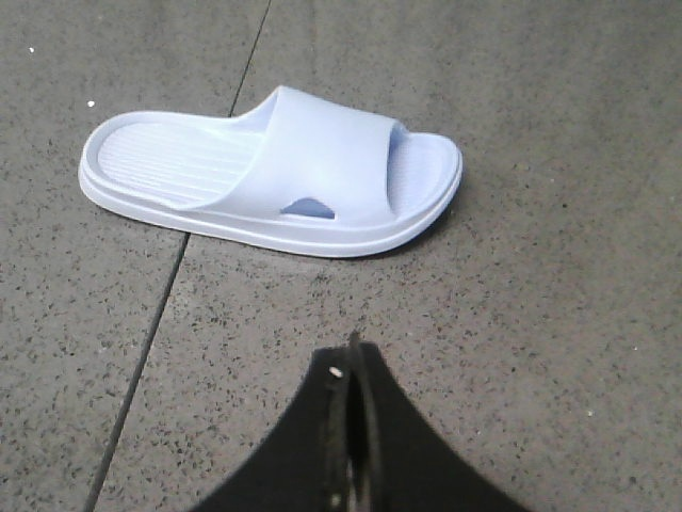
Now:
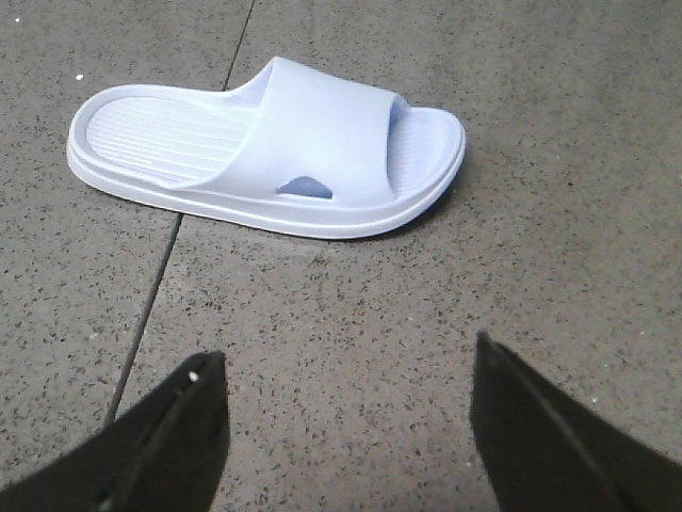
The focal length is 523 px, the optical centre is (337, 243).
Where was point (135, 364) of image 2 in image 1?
[143, 377]
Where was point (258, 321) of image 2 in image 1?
[262, 336]
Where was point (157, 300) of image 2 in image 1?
[164, 316]
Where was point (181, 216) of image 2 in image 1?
[188, 235]
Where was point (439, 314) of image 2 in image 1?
[438, 329]
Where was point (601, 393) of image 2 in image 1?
[597, 406]
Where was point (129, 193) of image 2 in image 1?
[138, 214]
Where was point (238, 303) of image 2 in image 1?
[242, 319]
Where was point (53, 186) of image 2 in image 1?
[65, 206]
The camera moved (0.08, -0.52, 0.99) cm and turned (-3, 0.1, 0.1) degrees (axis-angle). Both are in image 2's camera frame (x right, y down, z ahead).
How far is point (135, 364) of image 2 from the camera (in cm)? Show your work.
Same point in image 1: (143, 377)
Lens distortion: small
Without the rotation = (143, 377) rotated by (3, -0.1, -0.1) degrees = (144, 349)
Parallax in y = 349 - 364 = -15 px
Pixels from centre = 349 - 243 = 106 px
Depth = (focal length * move down - pixels from centre * move ahead) / parallax = (523 * (-0.52) - 106 * 0.99) / (-15) = (-271.96 - 104.94) / (-15) = -376.9 / (-15) = 25.1 cm
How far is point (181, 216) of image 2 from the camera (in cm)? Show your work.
Same point in image 1: (188, 235)
Lens distortion: small
Without the rotation = (188, 235) rotated by (3, -0.1, -0.1) degrees = (187, 208)
Parallax in y = 208 - 216 = -8 px, too small to triangulate
Depth ~ 31.5 cm
